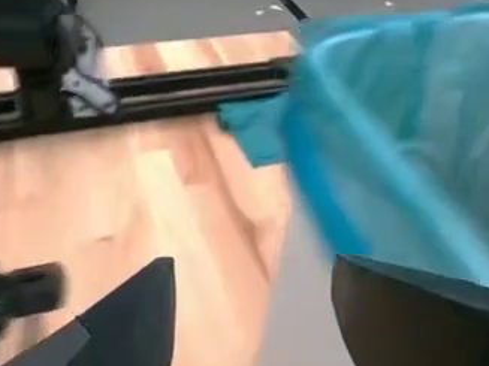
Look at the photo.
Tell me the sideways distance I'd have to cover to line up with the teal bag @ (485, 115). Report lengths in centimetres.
14.2 centimetres to the right, more or less.
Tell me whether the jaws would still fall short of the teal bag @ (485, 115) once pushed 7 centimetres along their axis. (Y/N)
Y
